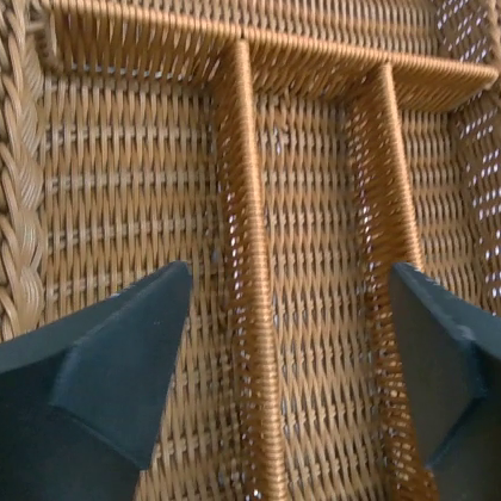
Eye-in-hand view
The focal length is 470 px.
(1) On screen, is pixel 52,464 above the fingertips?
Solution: no
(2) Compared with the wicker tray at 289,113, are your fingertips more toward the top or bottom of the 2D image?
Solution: bottom
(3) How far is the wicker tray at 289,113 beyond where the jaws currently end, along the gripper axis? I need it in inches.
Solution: 5.8 inches
